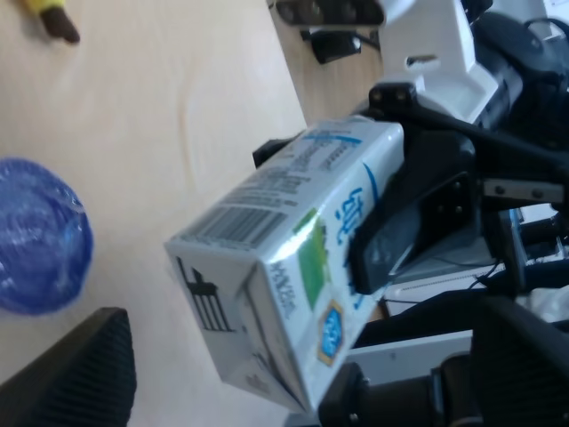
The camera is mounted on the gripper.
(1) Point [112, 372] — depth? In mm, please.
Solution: Around 107mm
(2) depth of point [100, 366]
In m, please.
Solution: Around 0.102m
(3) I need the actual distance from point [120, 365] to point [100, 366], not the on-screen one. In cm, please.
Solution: Around 1.0cm
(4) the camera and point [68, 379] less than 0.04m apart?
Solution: Nope
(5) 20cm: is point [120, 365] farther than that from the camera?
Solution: Nope
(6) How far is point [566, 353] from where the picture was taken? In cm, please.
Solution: Around 9.0cm
